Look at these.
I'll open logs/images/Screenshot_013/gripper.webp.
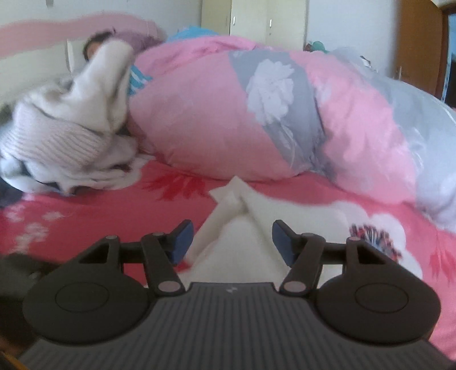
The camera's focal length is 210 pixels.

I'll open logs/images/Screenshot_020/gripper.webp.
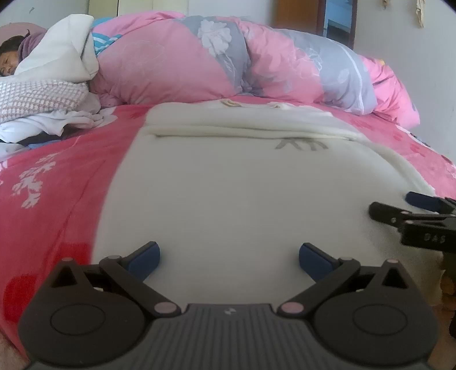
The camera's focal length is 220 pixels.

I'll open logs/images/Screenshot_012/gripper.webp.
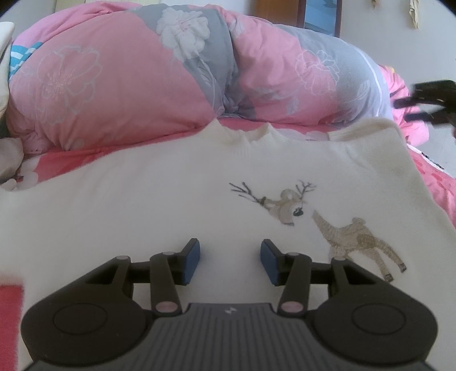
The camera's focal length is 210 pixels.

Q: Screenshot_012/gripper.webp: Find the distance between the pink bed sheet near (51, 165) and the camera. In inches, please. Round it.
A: About 10in from the camera.
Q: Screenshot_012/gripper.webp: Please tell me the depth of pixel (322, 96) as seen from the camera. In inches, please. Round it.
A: That's 15in.
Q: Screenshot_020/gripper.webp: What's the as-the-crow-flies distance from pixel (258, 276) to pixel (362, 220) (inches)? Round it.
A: Best guess: 5in.
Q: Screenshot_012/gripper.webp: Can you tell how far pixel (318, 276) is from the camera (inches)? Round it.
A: 4in.
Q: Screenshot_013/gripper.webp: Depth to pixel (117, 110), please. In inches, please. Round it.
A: Its depth is about 17in.
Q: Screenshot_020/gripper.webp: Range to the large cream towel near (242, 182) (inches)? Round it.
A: About 9in from the camera.
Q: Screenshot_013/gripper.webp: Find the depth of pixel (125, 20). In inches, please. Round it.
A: Somewhere near 40in.
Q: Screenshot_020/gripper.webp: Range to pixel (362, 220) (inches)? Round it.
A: The camera is 7in from pixel (362, 220).
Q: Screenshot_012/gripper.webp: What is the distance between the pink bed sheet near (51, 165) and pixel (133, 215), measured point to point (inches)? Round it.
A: Around 9in, point to point.
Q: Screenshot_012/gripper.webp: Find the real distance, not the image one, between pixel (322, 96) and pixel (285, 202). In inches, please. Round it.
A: 13in or so.
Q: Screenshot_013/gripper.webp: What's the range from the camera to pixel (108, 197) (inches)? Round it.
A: It's roughly 15in from the lens.
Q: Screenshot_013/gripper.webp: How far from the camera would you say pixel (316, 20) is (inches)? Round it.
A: About 67in.
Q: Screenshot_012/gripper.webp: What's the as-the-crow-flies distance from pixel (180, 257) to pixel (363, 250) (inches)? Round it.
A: Close to 6in.
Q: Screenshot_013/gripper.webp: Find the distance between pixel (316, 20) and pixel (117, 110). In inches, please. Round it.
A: Around 92in.
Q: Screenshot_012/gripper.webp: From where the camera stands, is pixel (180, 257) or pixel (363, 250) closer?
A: Pixel (180, 257) is nearer the lens.
